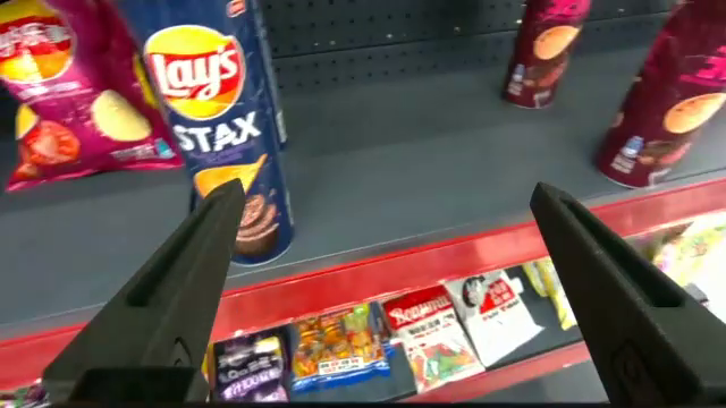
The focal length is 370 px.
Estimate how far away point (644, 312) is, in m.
0.077
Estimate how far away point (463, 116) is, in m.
0.453
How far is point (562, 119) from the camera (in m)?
0.444
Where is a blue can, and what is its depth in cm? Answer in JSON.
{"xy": [200, 40], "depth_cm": 17.2}
